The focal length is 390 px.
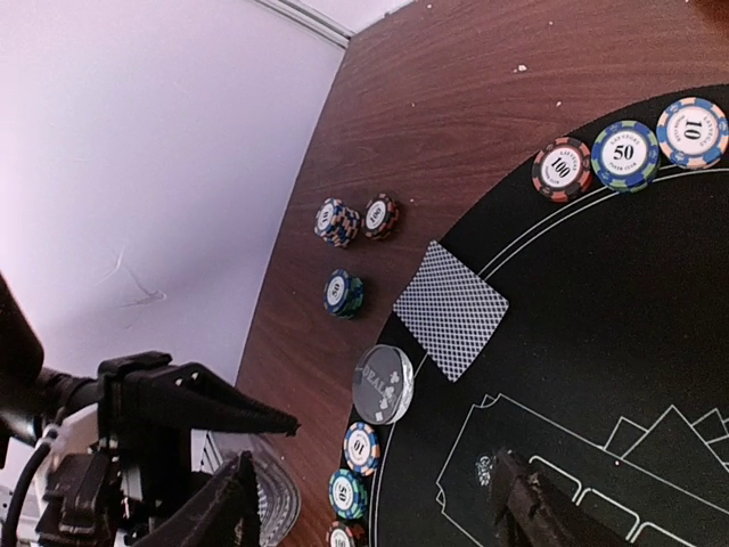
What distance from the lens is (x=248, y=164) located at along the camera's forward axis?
1.858 ft

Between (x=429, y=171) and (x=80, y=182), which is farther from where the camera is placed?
(x=80, y=182)

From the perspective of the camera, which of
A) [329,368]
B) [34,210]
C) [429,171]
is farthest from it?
[34,210]

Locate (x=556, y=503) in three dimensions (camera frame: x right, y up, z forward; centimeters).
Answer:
(3.8, -4.7, 6.3)

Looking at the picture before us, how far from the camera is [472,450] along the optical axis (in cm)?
20.7

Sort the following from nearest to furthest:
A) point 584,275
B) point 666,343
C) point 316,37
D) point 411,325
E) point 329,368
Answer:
point 666,343 < point 584,275 < point 411,325 < point 329,368 < point 316,37

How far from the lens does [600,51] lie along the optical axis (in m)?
0.20

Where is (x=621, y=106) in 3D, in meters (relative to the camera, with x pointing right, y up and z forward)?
(0.149, 0.097, 0.182)

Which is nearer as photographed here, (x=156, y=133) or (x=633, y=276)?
(x=633, y=276)

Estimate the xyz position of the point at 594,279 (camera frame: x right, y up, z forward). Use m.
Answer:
(0.116, -0.005, 0.177)

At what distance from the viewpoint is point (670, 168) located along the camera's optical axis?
5.95 inches

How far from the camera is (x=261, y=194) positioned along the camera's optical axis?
584mm

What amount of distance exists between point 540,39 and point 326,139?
320mm

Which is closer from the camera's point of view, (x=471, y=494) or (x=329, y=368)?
(x=471, y=494)

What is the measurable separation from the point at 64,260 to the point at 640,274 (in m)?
0.64

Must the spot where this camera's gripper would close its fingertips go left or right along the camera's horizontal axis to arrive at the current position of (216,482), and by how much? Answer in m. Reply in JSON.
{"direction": "left", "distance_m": 0.036}

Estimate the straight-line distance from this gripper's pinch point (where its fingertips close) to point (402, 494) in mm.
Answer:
177

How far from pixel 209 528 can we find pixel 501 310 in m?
0.19

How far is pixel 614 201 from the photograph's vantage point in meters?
0.18

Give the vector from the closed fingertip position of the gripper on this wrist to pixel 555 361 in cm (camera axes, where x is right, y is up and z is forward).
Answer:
(9.5, 0.7, 9.1)

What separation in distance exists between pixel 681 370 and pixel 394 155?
0.982 feet

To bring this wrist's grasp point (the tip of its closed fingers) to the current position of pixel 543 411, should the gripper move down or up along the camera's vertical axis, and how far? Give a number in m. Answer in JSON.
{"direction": "down", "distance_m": 0.020}

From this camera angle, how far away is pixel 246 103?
1.798 ft

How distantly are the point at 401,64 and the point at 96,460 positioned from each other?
1.459 ft

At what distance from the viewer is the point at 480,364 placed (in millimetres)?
221

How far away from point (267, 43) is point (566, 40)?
49.7cm

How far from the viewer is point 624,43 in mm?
182
